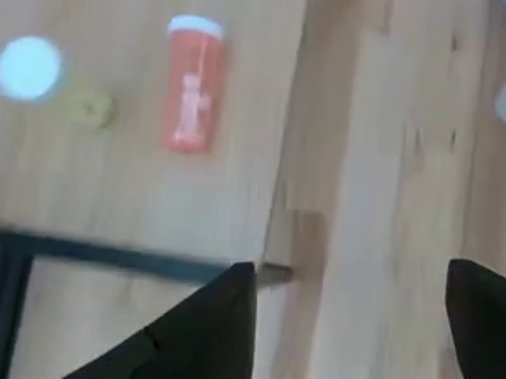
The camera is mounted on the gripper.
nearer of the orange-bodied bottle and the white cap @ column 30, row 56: white cap
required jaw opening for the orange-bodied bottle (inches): 1.0
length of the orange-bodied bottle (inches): 2.6
